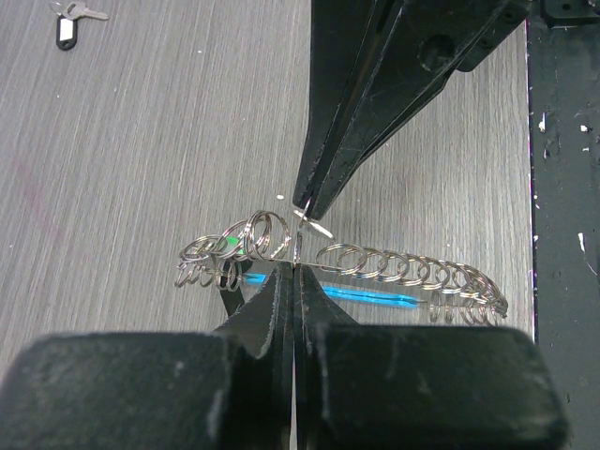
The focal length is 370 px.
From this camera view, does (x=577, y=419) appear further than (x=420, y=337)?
Yes

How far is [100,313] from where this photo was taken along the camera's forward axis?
0.30m

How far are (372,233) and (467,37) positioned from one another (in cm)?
20.1

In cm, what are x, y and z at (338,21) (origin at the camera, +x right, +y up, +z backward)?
(1.0, 5.6, -9.9)

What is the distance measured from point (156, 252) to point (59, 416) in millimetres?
296

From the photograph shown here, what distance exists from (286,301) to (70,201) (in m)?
0.32

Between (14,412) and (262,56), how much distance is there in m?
0.35

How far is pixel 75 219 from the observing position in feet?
1.08

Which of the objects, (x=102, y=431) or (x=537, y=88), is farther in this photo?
(x=537, y=88)

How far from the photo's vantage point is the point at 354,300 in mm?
265

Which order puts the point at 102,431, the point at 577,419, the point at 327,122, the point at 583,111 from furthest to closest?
1. the point at 583,111
2. the point at 577,419
3. the point at 327,122
4. the point at 102,431

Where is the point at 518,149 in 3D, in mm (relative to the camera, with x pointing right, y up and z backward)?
(168, 60, -281)

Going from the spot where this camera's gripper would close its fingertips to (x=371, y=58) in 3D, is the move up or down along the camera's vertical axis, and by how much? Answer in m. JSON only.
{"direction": "up", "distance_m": 0.065}

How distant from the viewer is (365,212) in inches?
11.31

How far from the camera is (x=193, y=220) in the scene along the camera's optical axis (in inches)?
12.16

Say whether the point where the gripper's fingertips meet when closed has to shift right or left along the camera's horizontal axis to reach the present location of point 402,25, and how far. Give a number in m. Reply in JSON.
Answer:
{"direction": "right", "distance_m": 0.029}

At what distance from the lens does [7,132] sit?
366 mm

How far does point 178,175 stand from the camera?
0.32 metres

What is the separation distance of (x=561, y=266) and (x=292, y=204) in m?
0.20

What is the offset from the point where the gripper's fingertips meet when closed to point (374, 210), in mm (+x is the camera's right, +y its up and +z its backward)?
(61, 31, -137)

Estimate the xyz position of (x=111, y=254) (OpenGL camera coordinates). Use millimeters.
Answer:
(-163, -24, -314)

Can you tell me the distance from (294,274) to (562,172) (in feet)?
0.82

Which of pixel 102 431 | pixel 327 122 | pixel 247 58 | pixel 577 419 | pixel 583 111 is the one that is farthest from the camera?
pixel 247 58

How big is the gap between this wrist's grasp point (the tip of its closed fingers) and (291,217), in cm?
14.8

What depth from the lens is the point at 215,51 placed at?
34.9cm

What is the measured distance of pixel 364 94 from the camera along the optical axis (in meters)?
0.11

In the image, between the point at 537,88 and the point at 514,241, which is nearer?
the point at 514,241
